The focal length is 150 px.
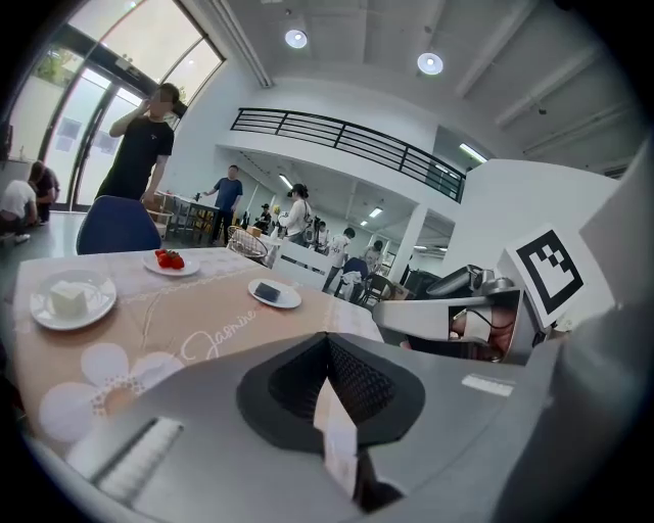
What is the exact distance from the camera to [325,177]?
380.4 cm

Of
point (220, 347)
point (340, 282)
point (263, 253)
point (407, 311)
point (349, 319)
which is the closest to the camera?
point (407, 311)

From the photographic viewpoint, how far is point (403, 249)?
2.95 metres

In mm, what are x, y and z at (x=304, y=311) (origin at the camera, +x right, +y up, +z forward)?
(-61, -142, 398)

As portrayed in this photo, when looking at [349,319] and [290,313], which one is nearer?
[290,313]

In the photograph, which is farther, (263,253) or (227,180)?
(227,180)

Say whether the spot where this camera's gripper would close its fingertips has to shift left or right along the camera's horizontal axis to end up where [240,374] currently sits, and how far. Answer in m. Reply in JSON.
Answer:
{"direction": "left", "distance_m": 0.045}

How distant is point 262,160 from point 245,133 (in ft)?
3.27

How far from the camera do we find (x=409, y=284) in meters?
2.53

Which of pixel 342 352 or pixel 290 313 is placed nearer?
pixel 342 352

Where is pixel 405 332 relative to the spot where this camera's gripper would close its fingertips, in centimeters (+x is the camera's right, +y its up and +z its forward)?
(5.8, -1.0, 0.6)

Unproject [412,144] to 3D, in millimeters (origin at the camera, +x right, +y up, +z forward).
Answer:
(1953, 2601, 2802)

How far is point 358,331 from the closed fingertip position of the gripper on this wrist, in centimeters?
32.9

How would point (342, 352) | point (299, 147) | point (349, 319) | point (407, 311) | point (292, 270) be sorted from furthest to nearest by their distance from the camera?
point (299, 147) > point (292, 270) > point (349, 319) > point (407, 311) > point (342, 352)

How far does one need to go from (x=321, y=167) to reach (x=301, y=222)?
1.81 m

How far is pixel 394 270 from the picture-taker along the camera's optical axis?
3002mm

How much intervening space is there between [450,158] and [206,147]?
19.647 ft

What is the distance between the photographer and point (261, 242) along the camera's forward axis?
158.0 cm

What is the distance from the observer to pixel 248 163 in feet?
14.10

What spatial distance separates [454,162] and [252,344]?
487.7 cm

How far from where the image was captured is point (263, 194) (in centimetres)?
510.4

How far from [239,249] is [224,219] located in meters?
1.85

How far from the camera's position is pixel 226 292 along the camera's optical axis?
0.32 m

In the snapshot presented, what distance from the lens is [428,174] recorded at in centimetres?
283.1

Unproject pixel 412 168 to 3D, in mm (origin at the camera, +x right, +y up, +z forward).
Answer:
(1864, 1969, 2848)

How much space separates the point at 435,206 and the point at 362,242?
8.971ft

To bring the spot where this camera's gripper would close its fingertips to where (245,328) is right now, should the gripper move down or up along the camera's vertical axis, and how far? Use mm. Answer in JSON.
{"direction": "down", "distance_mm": 72}
